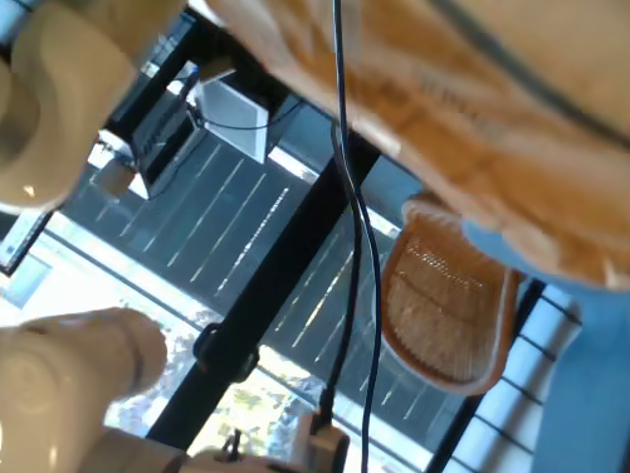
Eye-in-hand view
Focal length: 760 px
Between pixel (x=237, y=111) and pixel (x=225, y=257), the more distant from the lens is pixel (x=225, y=257).
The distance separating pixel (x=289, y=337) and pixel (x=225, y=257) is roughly 0.52m.
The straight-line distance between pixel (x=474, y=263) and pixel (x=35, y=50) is 2.14m.
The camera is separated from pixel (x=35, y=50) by 0.69m.
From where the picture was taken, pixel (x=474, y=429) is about 3.20m away.
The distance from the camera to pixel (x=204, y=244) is 3.58m.
